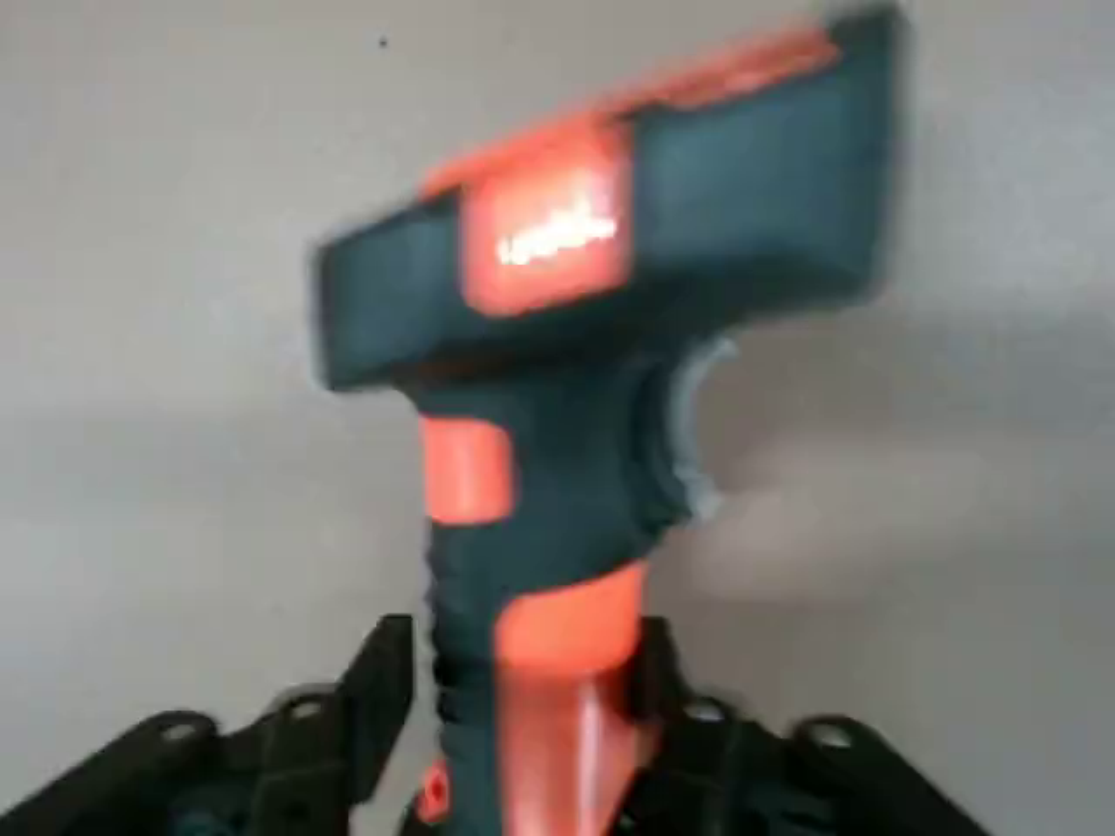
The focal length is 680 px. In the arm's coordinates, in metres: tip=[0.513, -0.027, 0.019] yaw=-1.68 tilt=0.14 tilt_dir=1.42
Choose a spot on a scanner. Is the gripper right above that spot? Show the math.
Scanner: at (558, 469)
Where the gripper would land: (524, 646)
Offset right in the image ≈ 0.011 m
Offset up in the image ≈ 0.046 m
Image right, in the arm's axes = (cos(yaw), sin(yaw)) = (cos(-1.68), sin(-1.68)) = (-0.109, -0.994)
Image up, in the arm's axes = (-sin(yaw), cos(yaw)) = (0.994, -0.109)
Move = offset right × image right + offset up × image up = 0.011 × (-0.109, -0.994) + 0.046 × (0.994, -0.109) = (0.045, -0.016) m
Target = tip + move = (0.513, -0.027) + (0.045, -0.016) = (0.558, -0.043) m
Distance to move = √(0.045² + (-0.016)²) = 0.048 m
Lined up (within 0.02 m)? 0.048 ≥ 0.02, so no
